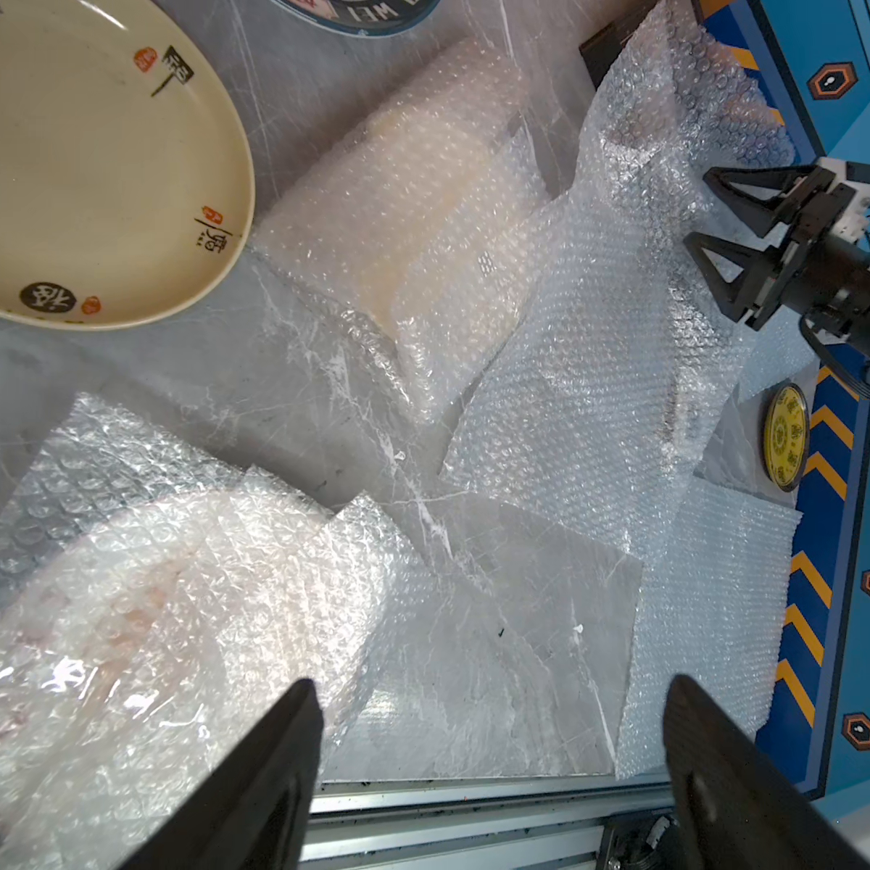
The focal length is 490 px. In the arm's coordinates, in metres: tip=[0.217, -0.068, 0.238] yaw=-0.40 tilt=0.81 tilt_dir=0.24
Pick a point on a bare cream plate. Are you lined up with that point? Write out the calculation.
Bare cream plate: pixel (26, 149)
Where the gripper would land if lowered straight down: (245, 526)
Offset right in the picture ≈ -0.080 m
Offset up in the picture ≈ 0.161 m
Picture right, in the arm's axes = (cos(yaw), sin(yaw)) = (cos(-0.40), sin(-0.40)) = (0.921, -0.389)
Picture up, in the arm's axes = (-sin(yaw), cos(yaw)) = (0.389, 0.921)
Move = offset right × picture right + offset up × picture up = -0.080 × (0.921, -0.389) + 0.161 × (0.389, 0.921) = (-0.011, 0.179) m
Target = tip + move = (0.217, -0.068) + (-0.011, 0.179) = (0.206, 0.111) m
Distance to move = √((-0.011)² + 0.179²) = 0.179 m
Lined up (within 0.02 m)? 0.179 ≥ 0.02, so no
